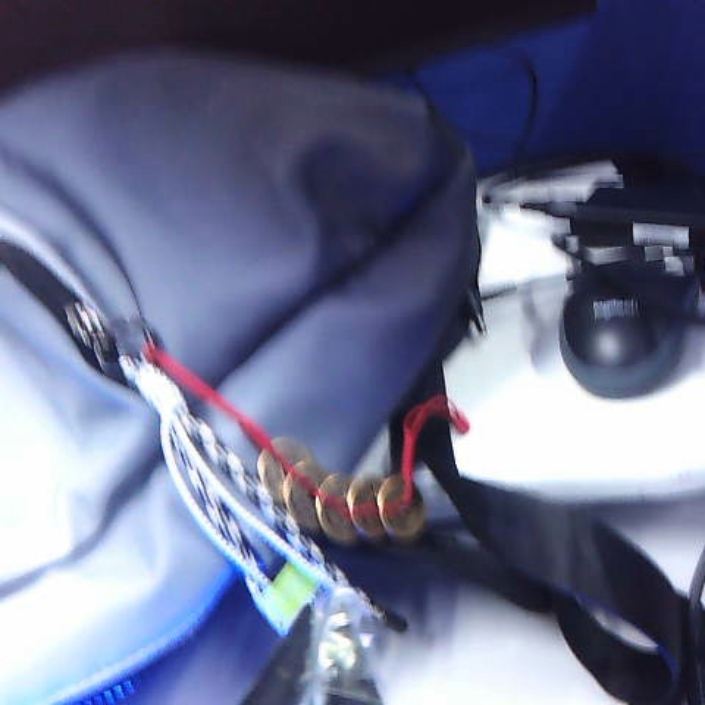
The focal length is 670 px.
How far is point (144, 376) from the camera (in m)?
0.25
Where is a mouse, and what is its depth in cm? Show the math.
Position in the image: (619, 344)
Opposite edges: (561, 314), (682, 344)
Size in the image = √((682 - 561)² + (344 - 314)²) = 125 px
Actual size ≈ 5.5 cm
Depth = focal length · actual size / size in the image = 670 · 5.5 / 125 = 29.5 cm
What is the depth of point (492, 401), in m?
0.33
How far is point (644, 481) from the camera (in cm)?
26.5
